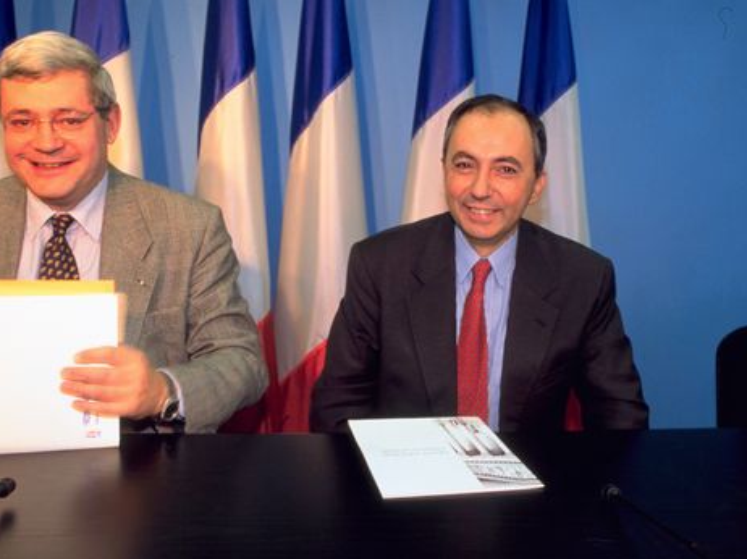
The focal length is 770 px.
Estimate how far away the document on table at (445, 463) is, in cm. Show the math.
Opposite edges: (348, 423), (543, 486)
Real size: about 35.9 cm
Apparent size = sqrt((543 - 348)^2 + (486 - 423)^2) = 205 px
Depth = focal length * real size / apparent size = 770 * 35.9 / 205 = 134.8 cm
